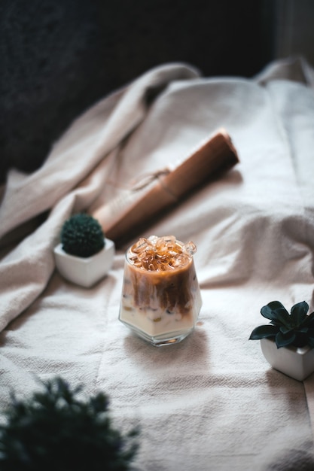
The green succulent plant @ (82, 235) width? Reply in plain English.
The true width of the green succulent plant @ (82, 235) is 2 in.

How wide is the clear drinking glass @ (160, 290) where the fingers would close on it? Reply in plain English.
Width-wise, the clear drinking glass @ (160, 290) comes in at 3 in.

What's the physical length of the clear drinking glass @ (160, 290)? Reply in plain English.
Based on the photo, the length of the clear drinking glass @ (160, 290) is estimated at 4 in.

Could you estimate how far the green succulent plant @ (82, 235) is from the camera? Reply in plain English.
Seen from the camera, the green succulent plant @ (82, 235) lies at a depth of 29 in.

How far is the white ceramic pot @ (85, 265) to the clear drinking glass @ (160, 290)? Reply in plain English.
The distance separating the white ceramic pot @ (85, 265) and the clear drinking glass @ (160, 290) is roughly 5 in.

